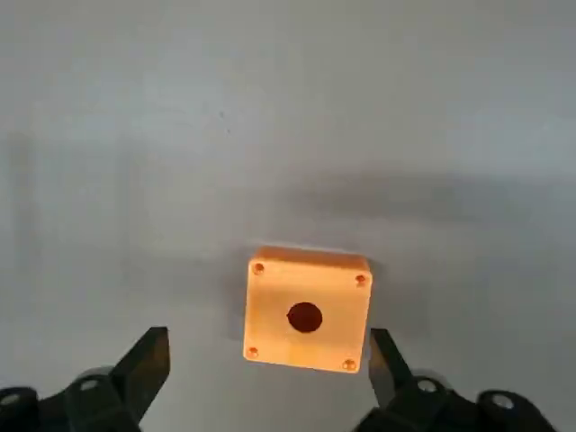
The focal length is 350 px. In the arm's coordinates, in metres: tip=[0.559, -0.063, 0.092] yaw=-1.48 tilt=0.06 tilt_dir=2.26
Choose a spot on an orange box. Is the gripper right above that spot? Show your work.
Orange box: pixel (309, 296)
Going straight down, the gripper lands at: (282, 285)
Offset right in the picture: about 0.016 m
Offset up in the picture: about -0.007 m
Picture right, in the arm's axes = (cos(yaw), sin(yaw)) = (cos(-1.48), sin(-1.48)) = (0.091, -0.996)
Picture up, in the arm's axes = (-sin(yaw), cos(yaw)) = (0.996, 0.091)
Move = offset right * picture right + offset up * picture up = 0.016 * (0.091, -0.996) + (-0.007) * (0.996, 0.091) = (-0.006, -0.017) m
Goal = tip + move = (0.559, -0.063) + (-0.006, -0.017) = (0.553, -0.080) m
Distance to move = sqrt((-0.006)^2 + (-0.017)^2) = 0.018 m
Lined up (within 0.02 m)? 0.018 < 0.02, so yes
